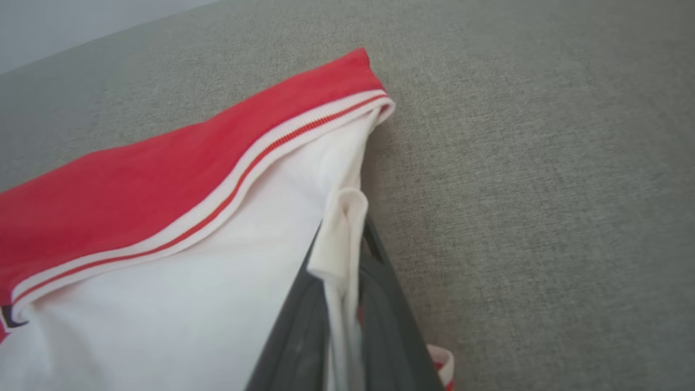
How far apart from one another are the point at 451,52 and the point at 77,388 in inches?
8.90

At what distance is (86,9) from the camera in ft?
1.33

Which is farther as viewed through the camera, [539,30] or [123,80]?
[123,80]

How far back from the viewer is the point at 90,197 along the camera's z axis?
0.470 feet

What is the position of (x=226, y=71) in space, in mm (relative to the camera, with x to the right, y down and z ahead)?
(-78, -80, 187)

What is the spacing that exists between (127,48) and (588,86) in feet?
1.08

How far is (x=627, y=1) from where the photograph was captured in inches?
6.42

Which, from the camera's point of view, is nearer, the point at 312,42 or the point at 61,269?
the point at 61,269

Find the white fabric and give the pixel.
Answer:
[341, 237]

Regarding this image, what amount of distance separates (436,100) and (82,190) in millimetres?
184

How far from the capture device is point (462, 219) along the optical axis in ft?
0.37

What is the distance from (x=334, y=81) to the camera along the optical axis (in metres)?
0.13

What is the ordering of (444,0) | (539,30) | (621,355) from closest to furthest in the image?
(621,355)
(539,30)
(444,0)

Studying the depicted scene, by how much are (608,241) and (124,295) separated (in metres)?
0.19

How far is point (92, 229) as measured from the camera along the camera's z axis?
0.13 metres

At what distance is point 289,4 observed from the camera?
227 mm

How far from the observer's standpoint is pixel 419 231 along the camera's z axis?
0.370 feet

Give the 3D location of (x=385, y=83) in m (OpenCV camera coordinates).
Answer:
(0.021, -0.060, 0.154)
